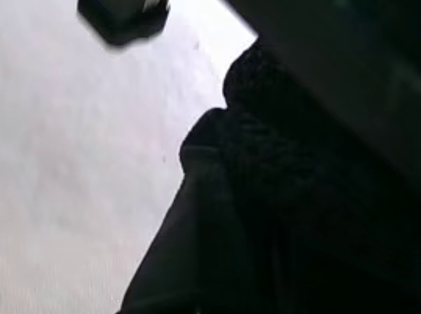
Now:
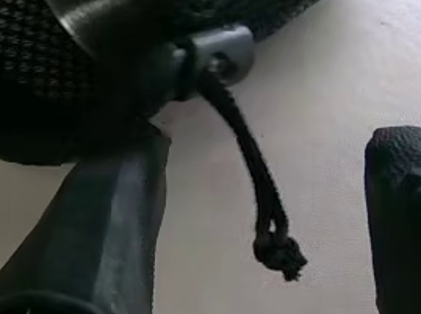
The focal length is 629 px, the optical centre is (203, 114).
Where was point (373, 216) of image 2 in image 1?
on the gripper
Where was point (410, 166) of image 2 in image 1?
on the gripper
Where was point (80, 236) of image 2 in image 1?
on the gripper
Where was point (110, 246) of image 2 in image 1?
on the gripper
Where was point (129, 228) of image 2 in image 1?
on the gripper
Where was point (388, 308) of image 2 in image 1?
on the gripper
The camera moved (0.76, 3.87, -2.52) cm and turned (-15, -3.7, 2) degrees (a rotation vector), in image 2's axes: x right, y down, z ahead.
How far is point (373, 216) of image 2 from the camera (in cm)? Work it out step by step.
Match in image 1: it moves with the camera, so can't triangulate
Estimated depth ≈ 8.8 cm
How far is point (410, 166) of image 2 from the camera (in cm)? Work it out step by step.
Match in image 1: it moves with the camera, so can't triangulate
Estimated depth ≈ 7.5 cm
